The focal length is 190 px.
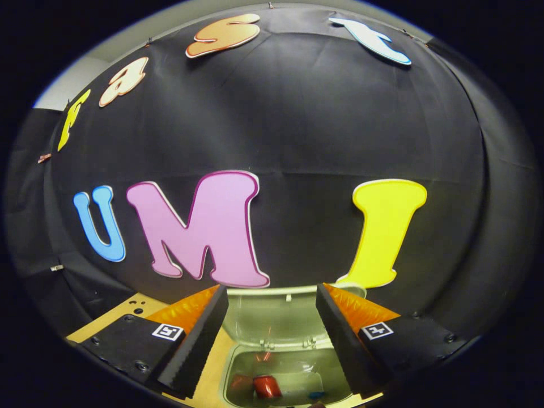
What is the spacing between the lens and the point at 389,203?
0.28 metres

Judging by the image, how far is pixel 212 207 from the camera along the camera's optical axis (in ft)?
1.10

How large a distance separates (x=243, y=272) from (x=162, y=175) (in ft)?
0.98

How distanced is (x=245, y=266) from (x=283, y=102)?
374mm

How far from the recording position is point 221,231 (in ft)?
1.15

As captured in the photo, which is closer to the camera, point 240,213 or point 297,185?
point 297,185

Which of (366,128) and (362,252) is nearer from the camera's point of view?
(366,128)

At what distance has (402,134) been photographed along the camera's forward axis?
250mm

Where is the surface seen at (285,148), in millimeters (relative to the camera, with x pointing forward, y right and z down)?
(290, 23, -105)

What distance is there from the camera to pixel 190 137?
304 millimetres

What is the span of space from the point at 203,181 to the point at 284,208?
161mm

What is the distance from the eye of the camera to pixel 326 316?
0.10 metres

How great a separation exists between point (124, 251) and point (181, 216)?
1.083 ft

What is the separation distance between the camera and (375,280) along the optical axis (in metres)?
0.35

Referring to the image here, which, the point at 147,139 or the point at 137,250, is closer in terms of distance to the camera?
the point at 147,139

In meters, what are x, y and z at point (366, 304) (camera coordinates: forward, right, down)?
(0.094, 0.065, 0.076)

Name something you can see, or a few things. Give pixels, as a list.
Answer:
- red pop can [267,387]
- raised lid [271,314]
- bin [288,374]

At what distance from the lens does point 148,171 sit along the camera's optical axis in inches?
13.05
